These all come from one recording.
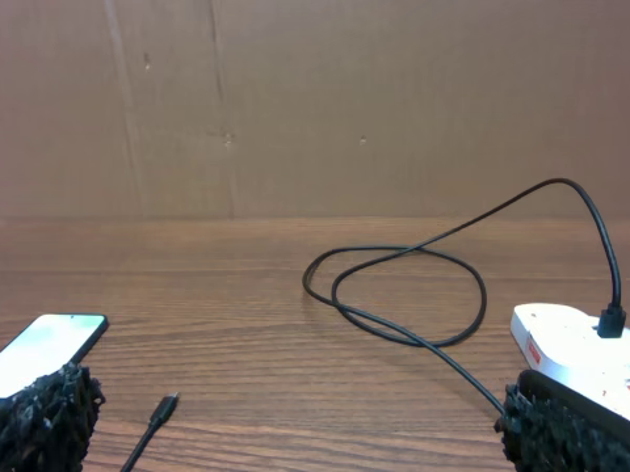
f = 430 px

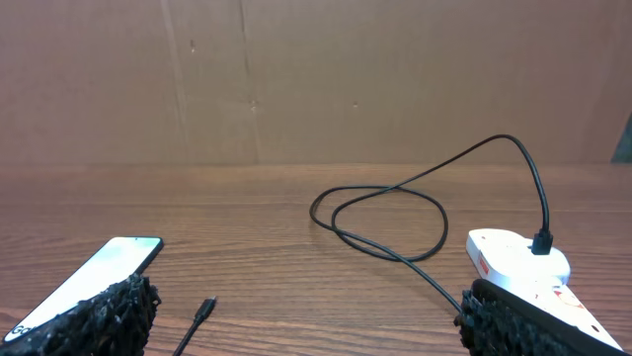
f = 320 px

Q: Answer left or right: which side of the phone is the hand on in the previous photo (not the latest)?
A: right
